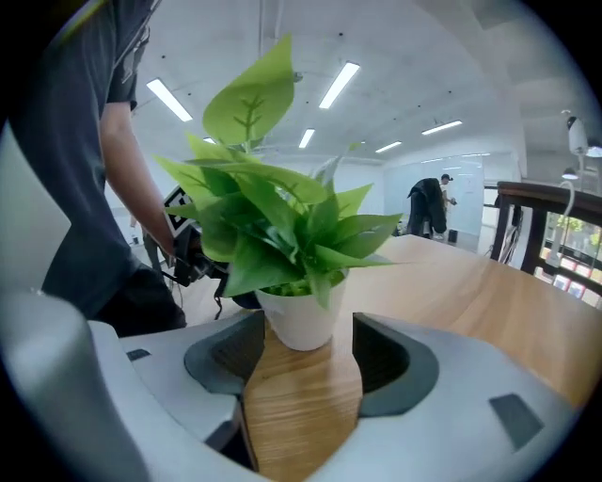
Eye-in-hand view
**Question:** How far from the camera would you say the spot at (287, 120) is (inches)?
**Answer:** 133.4

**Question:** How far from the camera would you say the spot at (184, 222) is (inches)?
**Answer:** 6.4

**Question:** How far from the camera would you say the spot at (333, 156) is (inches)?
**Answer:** 195.4

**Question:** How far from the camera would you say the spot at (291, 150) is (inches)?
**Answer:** 186.5

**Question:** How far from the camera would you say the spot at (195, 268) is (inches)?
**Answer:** 7.6

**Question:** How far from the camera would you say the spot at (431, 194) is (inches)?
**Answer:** 49.2

